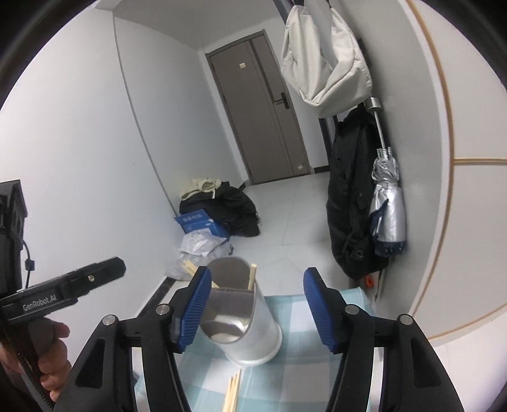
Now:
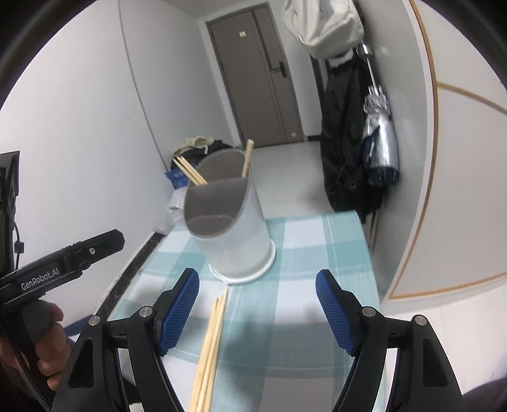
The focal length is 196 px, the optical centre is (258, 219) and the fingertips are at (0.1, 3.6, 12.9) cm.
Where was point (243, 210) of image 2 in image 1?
[253, 315]
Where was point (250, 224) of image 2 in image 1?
[259, 323]
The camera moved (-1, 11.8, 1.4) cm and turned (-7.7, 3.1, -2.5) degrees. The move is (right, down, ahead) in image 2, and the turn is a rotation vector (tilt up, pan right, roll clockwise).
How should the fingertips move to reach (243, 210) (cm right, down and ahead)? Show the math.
Same point in image 1: (253, 315)
Lens distortion: too large to triangulate
Depth by eye ≈ 23.2 cm
Right of the camera = (x − centre x) × depth ÷ focal length = (243 − 258) × 23.2 ÷ 196 = -1.8 cm
Down from the camera = (y − centre y) × depth ÷ focal length = (210 − 219) × 23.2 ÷ 196 = -1.1 cm
From the fingertips = (right, down, depth) − fingertips = (-1.8, -1.1, 23.2) − (0.1, 3.6, 12.9) = (-1.9, -4.7, 10.3) cm
Between the fingers? no
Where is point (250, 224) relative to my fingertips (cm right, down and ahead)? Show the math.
Same point in image 1: (259, 323)
Lens distortion: too large to triangulate
Depth by eye ≈ 24.9 cm
Right of the camera = (x − centre x) × depth ÷ focal length = (250 − 258) × 24.9 ÷ 196 = -1.0 cm
Down from the camera = (y − centre y) × depth ÷ focal length = (224 − 219) × 24.9 ÷ 196 = 0.6 cm
From the fingertips = (right, down, depth) − fingertips = (-1.0, 0.6, 24.9) − (0.1, 3.6, 12.9) = (-1.1, -3.0, 12.0) cm
Between the fingers? no
